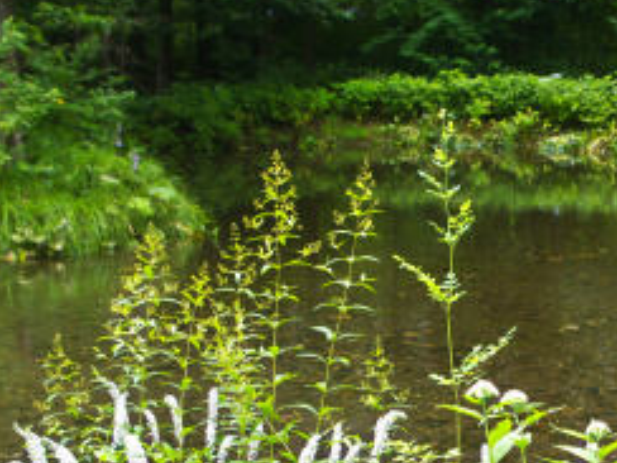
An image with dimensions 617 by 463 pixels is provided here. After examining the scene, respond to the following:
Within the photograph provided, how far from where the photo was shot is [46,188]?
493 inches

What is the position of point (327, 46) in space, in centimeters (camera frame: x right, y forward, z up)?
(60, 3450, 516)

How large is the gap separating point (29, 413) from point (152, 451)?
3053mm

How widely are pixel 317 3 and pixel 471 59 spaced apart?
5482 mm

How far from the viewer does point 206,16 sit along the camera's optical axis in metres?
29.9

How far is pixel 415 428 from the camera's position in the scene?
5.99m

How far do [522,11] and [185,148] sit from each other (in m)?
12.6

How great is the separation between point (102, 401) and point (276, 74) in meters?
23.2

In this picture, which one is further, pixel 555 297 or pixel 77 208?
pixel 77 208

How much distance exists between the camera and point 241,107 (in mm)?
26161

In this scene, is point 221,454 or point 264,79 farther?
point 264,79

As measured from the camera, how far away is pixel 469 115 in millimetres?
25750

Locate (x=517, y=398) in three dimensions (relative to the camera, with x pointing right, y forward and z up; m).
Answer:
(0.32, 1.81, -0.26)

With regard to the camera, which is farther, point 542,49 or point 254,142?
point 542,49

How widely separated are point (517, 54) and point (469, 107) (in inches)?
319

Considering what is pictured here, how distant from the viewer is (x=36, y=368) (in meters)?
7.43

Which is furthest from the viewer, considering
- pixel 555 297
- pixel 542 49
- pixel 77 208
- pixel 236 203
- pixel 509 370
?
pixel 542 49

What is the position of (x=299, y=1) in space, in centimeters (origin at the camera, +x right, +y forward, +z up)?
(-13, 2763, 511)

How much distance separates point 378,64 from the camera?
1274 inches

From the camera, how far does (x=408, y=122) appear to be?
27.0 metres

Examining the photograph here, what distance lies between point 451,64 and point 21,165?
774 inches

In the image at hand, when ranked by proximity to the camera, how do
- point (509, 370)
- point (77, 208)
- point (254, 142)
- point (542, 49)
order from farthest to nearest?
1. point (542, 49)
2. point (254, 142)
3. point (77, 208)
4. point (509, 370)

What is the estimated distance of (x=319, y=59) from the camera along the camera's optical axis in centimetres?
3361
